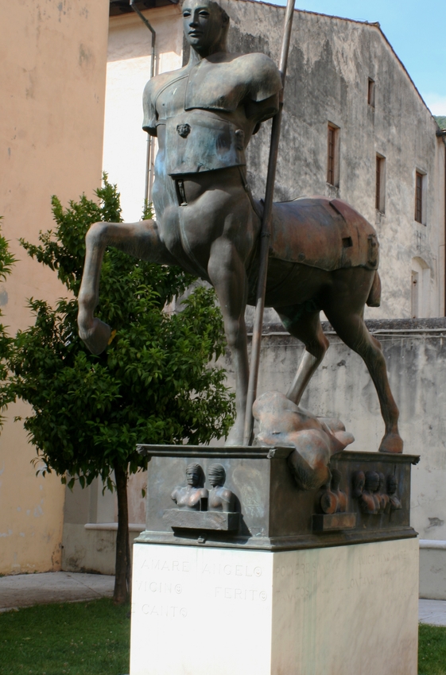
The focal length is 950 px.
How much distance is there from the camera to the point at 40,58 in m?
13.5

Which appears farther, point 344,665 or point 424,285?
point 424,285

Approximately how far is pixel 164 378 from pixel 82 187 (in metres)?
5.54

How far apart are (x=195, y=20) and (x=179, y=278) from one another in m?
5.67

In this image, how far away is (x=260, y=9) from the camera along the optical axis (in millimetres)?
18336

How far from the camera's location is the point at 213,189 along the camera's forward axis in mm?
4592

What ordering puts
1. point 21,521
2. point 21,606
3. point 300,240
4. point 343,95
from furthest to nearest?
point 343,95 > point 21,521 > point 21,606 > point 300,240

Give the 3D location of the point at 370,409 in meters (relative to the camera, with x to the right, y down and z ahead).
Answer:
(1.85, 0.89, 11.83)

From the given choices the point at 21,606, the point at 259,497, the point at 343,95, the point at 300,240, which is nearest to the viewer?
the point at 259,497

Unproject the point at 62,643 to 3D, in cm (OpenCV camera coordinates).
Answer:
(-138, 262, 808)

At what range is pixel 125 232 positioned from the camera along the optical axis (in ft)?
15.4

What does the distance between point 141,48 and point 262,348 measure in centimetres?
741

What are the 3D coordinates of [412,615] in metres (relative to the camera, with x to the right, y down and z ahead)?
(1.08, 1.59, 5.39)

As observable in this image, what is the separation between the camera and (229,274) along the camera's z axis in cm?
464

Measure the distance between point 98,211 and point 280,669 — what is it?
21.8ft

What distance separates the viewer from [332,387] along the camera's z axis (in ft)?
39.5

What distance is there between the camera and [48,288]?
1337cm

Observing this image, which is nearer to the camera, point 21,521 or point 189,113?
point 189,113

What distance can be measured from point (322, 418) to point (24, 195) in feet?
29.6

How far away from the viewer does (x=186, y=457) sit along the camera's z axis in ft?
14.6

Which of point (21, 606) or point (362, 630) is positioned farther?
point (21, 606)

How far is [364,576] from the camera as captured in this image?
4.84 metres

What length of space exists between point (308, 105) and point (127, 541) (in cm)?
1236
